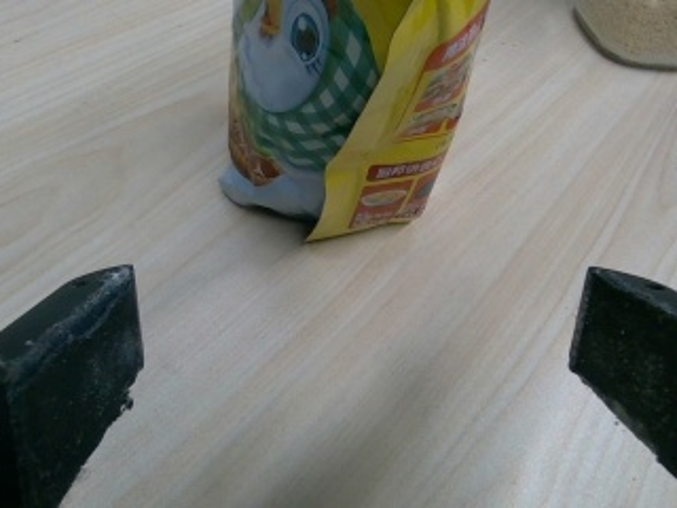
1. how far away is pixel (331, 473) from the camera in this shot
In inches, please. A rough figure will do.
~5 in
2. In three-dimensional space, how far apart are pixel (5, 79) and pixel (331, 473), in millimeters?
~216 mm
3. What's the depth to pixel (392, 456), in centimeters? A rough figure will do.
~14 cm
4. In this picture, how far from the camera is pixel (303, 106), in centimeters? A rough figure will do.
~12 cm
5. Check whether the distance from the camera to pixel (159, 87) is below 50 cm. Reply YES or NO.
YES
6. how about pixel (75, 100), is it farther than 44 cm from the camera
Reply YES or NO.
NO
